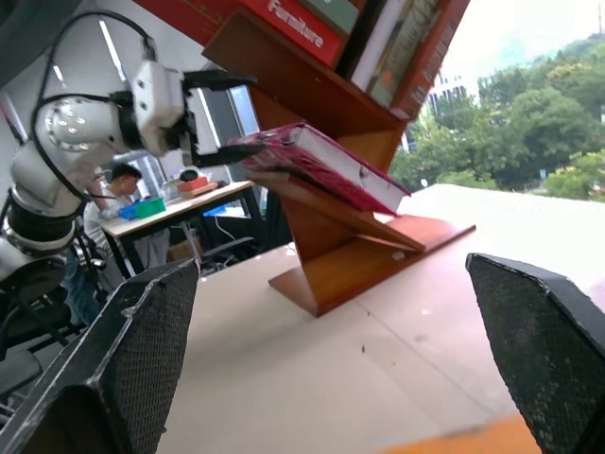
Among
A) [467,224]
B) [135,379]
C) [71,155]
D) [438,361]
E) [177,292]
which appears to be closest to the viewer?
[135,379]

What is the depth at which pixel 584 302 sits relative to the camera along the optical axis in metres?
0.068

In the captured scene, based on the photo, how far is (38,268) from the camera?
16.77 inches

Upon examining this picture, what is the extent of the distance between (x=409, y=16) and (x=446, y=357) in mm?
335

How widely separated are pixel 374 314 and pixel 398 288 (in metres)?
0.054

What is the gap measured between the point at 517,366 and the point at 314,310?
36.4 cm

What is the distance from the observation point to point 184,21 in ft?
1.291

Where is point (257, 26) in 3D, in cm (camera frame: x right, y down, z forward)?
(-3.7, -19.0, 35.1)

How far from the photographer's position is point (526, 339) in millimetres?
76

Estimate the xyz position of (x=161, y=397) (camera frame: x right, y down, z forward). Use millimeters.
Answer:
(-27, 34, 74)

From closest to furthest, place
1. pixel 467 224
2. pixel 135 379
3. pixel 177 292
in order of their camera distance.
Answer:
pixel 135 379 < pixel 177 292 < pixel 467 224

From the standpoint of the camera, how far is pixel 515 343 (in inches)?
3.13

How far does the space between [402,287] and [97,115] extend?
0.375 meters

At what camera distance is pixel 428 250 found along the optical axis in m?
0.482

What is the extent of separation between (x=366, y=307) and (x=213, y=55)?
338 mm

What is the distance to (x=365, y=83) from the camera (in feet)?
1.281

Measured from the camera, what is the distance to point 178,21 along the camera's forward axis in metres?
0.398

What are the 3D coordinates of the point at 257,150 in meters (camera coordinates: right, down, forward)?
(-0.038, -0.074, 0.363)

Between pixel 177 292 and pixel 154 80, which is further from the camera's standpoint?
pixel 154 80

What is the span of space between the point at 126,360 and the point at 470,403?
0.263 m

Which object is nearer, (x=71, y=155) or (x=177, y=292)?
(x=177, y=292)

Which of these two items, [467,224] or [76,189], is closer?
[76,189]

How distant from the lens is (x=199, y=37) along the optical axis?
41.1 centimetres
